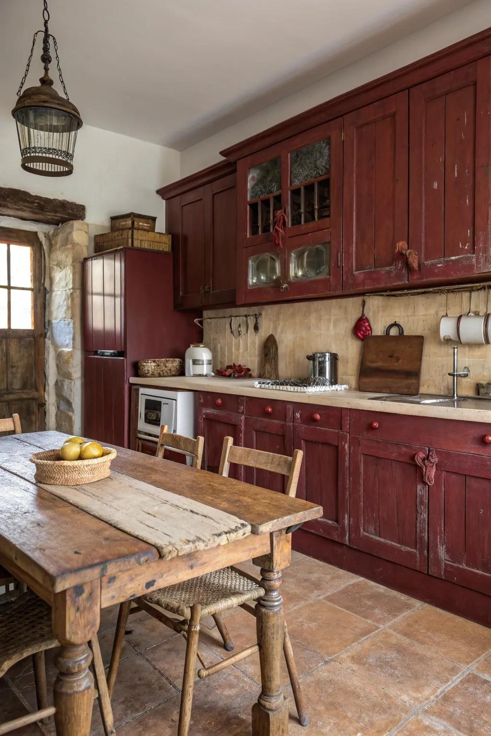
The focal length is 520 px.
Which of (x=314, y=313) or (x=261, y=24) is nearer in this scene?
(x=261, y=24)

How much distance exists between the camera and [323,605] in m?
2.48

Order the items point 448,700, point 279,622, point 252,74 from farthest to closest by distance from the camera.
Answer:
point 252,74 → point 448,700 → point 279,622

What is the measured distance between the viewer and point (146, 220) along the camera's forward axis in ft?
14.4

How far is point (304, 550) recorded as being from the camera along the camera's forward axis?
3123 mm

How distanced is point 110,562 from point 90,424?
3.64m

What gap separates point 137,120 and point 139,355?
1.96 metres

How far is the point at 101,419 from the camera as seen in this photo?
4445 mm

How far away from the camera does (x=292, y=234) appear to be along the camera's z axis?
3.35m

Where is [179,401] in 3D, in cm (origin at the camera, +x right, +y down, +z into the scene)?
(-47, 24, 373)

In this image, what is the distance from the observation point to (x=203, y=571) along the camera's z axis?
1.34 metres

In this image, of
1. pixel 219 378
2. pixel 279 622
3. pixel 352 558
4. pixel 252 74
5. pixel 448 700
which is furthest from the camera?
pixel 219 378

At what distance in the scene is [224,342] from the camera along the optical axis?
4.55 meters

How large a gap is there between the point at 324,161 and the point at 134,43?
138 centimetres

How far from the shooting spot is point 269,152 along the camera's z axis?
352cm

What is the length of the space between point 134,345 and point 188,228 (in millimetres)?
1140

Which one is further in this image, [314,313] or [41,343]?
[41,343]

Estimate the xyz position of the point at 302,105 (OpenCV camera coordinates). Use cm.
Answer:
(41, -190, 379)

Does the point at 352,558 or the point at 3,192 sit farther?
the point at 3,192

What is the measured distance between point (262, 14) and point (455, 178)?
146cm

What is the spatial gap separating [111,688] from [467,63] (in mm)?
3014

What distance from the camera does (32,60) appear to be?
3.44 m

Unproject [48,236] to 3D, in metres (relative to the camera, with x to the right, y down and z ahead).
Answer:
(-1.77, -1.18, 4.70)
